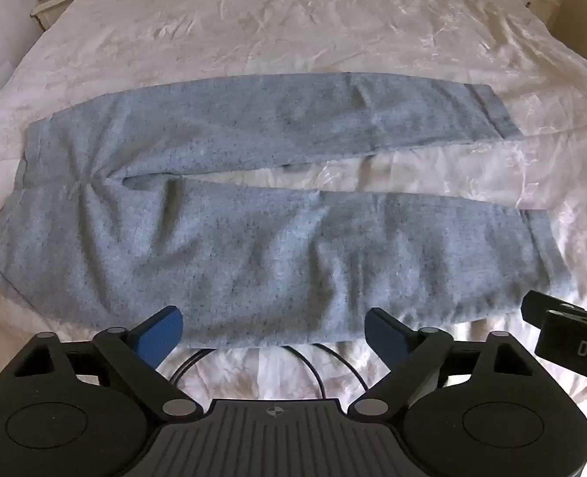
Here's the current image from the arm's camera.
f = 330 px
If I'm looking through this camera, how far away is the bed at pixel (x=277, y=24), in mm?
555 mm
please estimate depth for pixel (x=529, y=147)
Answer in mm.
422 mm
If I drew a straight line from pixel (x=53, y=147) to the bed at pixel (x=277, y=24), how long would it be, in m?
0.486 m
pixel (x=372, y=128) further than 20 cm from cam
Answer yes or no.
yes
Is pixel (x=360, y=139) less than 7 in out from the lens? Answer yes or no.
no
